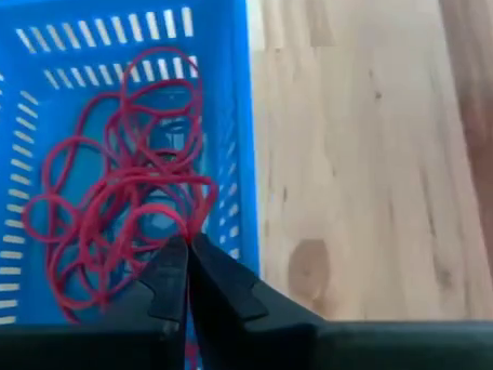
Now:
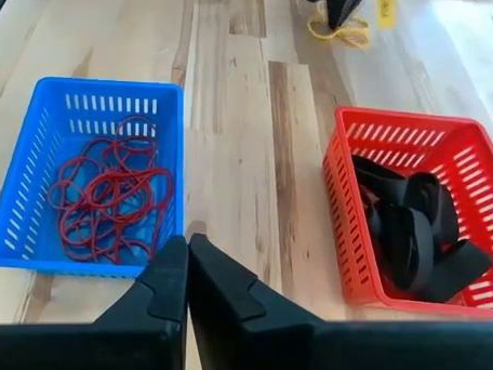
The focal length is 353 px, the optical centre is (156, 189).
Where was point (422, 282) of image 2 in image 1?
out of view
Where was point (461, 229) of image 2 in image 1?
out of view
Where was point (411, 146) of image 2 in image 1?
out of view
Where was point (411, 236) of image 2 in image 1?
out of view
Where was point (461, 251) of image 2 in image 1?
out of view
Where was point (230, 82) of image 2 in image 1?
out of view
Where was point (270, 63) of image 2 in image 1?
out of view
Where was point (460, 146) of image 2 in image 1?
out of view
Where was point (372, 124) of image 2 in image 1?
out of view
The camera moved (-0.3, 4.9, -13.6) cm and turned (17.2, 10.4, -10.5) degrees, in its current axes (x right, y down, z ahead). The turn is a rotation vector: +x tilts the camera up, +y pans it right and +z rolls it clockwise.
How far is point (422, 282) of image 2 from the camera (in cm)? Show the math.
Match in image 1: out of view, so can't triangulate
Depth by eye ~ 23.3 cm
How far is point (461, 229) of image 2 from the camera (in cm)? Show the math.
Match in image 1: out of view, so can't triangulate
Depth by eye ~ 26.4 cm
